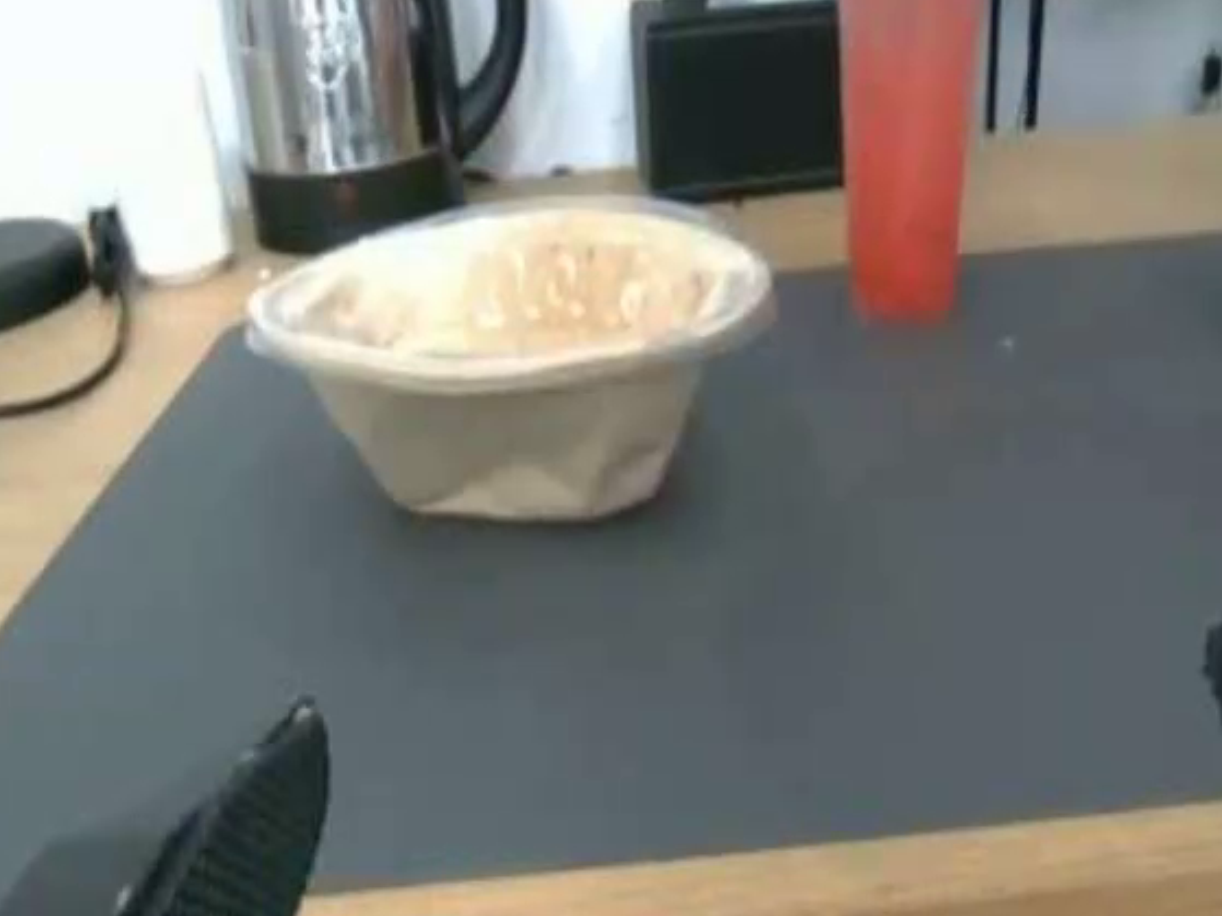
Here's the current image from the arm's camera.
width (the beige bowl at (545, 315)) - 15.6 cm
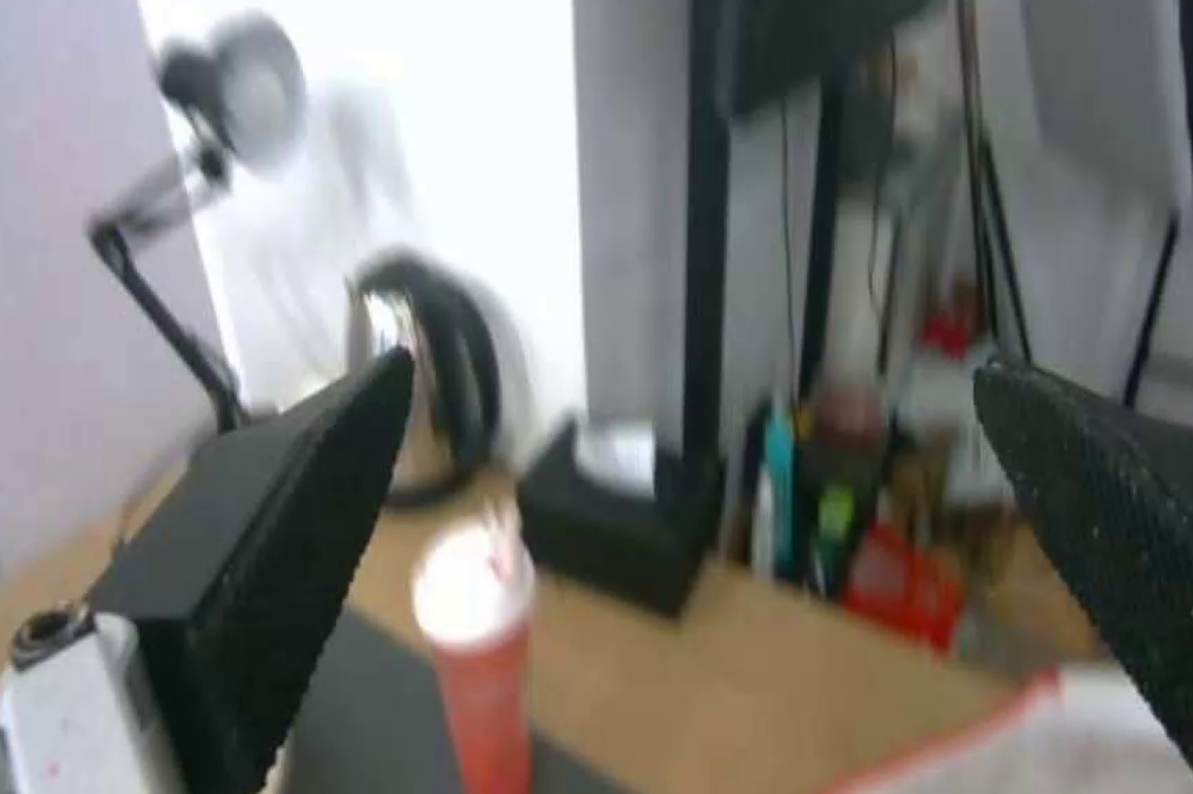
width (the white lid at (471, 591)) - 8.9 cm
